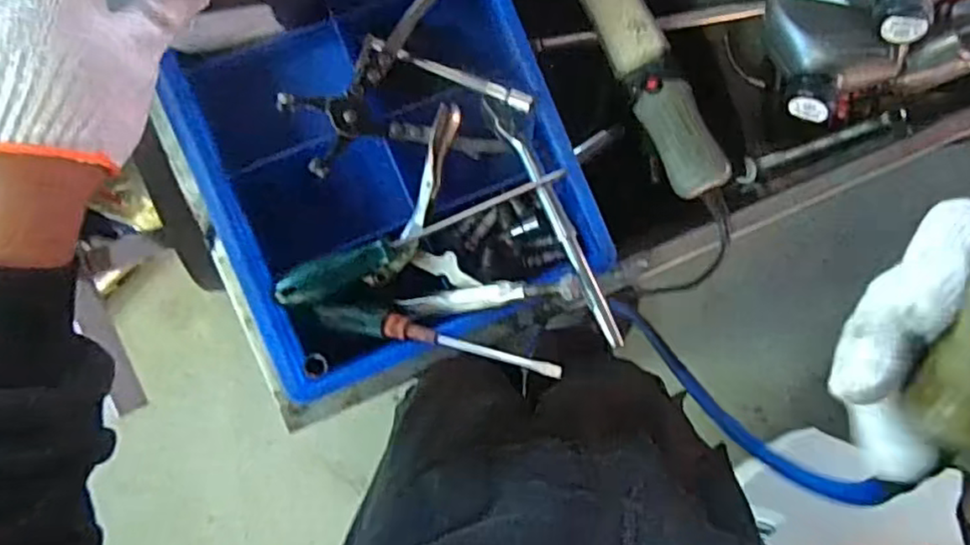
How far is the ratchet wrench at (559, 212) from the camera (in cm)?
52.0
